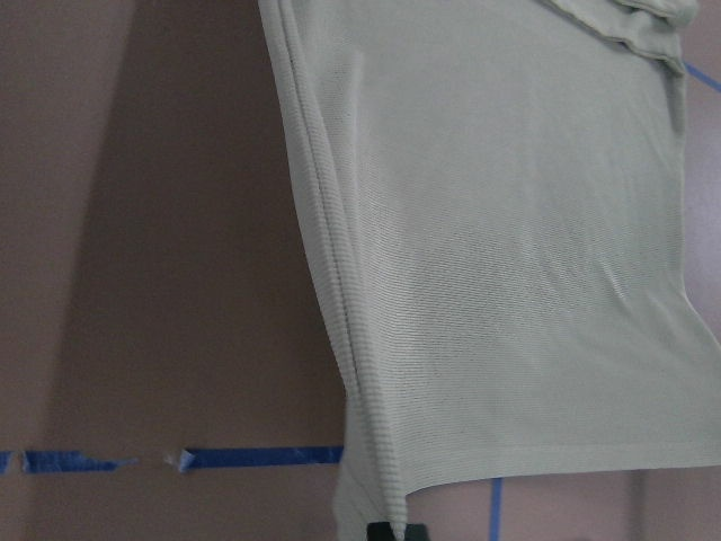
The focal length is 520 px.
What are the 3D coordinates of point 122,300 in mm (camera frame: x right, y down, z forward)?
(-119, 13, 261)

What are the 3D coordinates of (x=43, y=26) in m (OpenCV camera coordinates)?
(-0.155, -0.120, 0.254)

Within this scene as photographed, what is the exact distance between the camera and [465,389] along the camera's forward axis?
34.5 cm

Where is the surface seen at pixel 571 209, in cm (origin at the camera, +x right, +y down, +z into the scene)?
(17.0, -5.2, 42.3)

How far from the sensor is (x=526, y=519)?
0.37 metres

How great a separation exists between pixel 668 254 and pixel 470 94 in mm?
260

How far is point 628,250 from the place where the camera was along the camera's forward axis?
457 millimetres

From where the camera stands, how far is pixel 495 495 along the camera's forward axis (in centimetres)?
36.1

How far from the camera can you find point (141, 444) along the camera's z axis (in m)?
0.26

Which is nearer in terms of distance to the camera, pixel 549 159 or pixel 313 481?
pixel 313 481

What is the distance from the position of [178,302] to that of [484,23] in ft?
1.00

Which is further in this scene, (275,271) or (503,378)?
(503,378)

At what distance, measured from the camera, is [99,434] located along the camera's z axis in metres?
0.25

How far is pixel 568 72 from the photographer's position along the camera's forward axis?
43.8cm

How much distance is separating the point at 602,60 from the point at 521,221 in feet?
0.63

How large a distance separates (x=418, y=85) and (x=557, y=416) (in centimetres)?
25.7

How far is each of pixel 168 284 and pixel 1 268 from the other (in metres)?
0.07

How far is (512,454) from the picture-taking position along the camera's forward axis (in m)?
0.36

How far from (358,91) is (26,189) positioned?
19.3 centimetres

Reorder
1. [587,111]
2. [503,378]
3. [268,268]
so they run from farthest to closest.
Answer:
[587,111] > [503,378] > [268,268]

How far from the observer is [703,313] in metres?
0.52

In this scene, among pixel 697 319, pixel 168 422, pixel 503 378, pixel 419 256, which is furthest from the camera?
pixel 697 319

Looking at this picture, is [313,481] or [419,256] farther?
[419,256]
